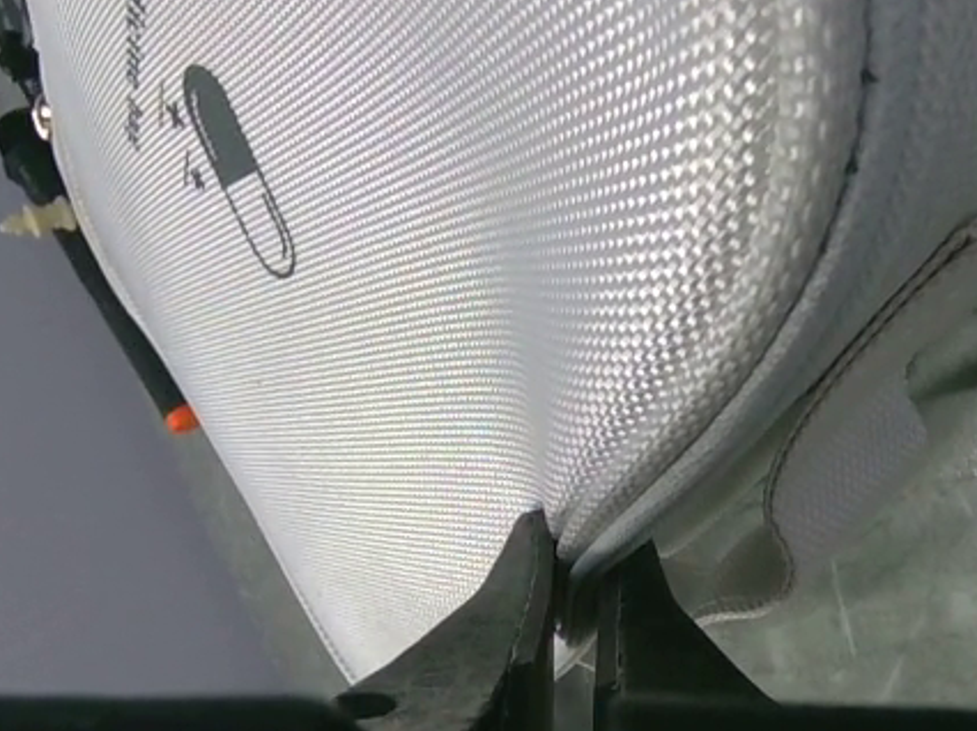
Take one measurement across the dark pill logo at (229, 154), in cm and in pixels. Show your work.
Real span ≈ 4.0 cm
Endpoints: (188, 66), (286, 277)
Apparent span = √((286 - 188)² + (277 - 66)²) = 233 px
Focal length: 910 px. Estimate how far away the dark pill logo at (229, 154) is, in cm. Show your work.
Distance from the camera = focal length × real span / apparent span = 910 × 4.0 / 233 = 15.6 cm
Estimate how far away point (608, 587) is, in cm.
11.1
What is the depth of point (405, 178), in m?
0.124
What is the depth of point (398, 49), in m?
0.113
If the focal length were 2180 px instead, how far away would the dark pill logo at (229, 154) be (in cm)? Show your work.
Distance from the camera = focal length × real span / apparent span = 2180 × 4.0 / 233 = 37.4 cm
